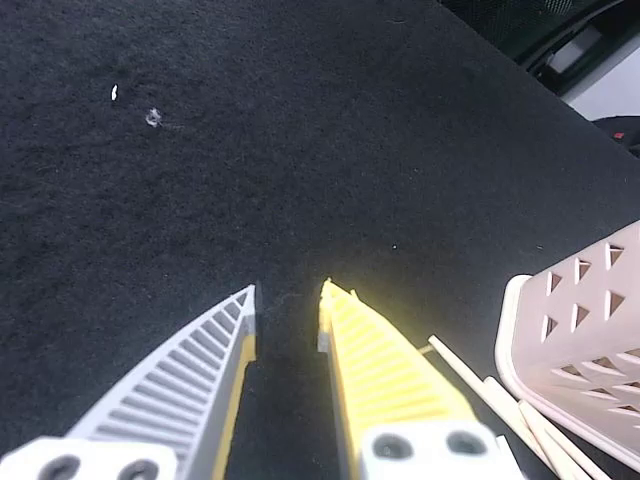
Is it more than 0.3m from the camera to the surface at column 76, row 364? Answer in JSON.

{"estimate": false}

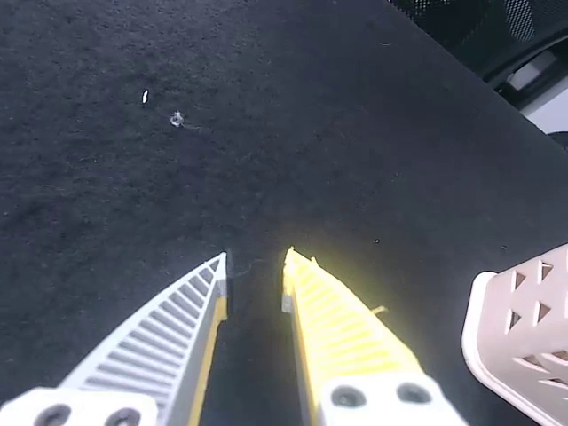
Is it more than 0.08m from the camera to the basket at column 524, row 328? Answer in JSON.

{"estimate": true}

